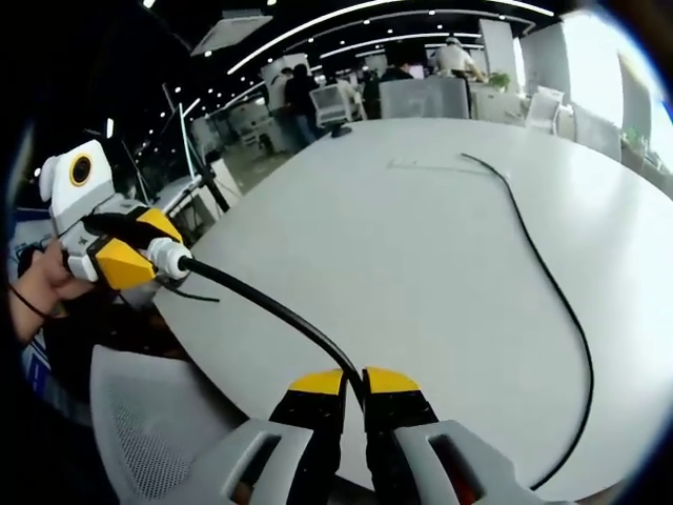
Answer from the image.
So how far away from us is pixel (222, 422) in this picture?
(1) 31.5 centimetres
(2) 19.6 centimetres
2
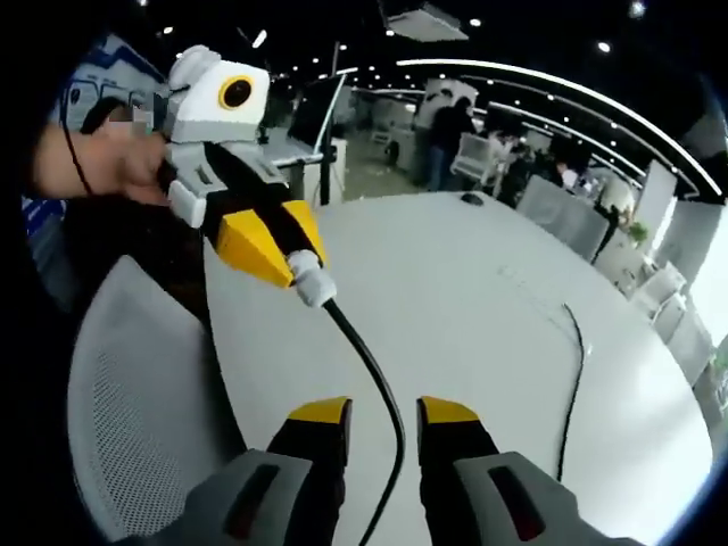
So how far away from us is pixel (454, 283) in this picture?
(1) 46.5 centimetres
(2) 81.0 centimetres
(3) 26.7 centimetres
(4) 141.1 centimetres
1
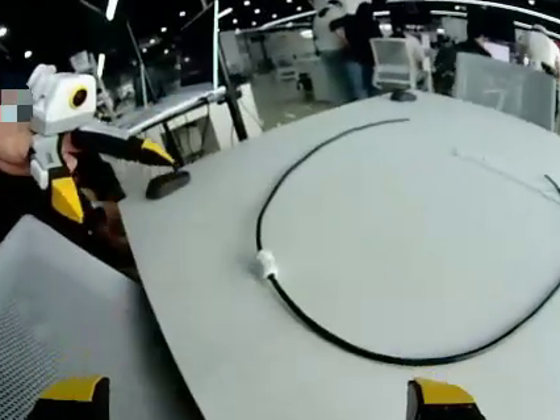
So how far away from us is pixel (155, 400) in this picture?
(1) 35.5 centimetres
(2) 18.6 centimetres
2
